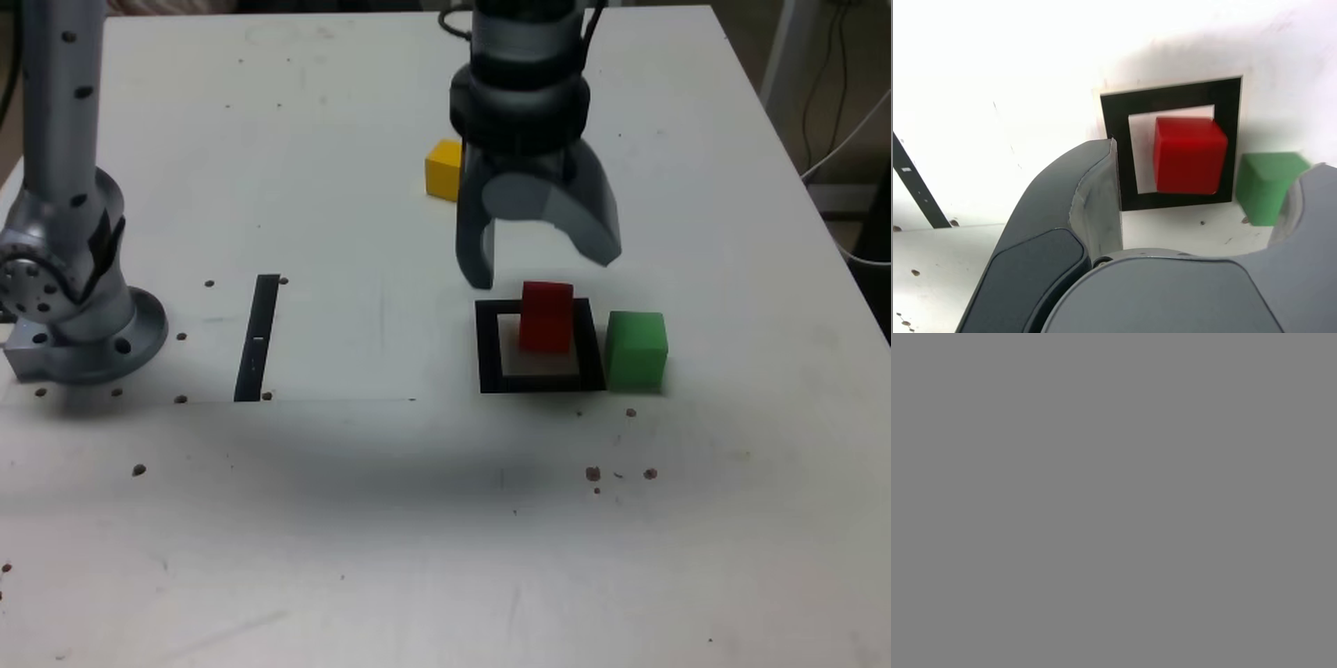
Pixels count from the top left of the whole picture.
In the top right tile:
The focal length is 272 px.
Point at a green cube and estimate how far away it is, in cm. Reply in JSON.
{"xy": [1267, 183], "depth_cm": 17.7}
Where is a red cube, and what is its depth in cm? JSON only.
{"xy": [1187, 155], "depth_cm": 16.9}
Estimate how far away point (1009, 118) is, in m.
0.205
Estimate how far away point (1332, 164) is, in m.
0.209
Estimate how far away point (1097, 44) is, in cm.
17.6
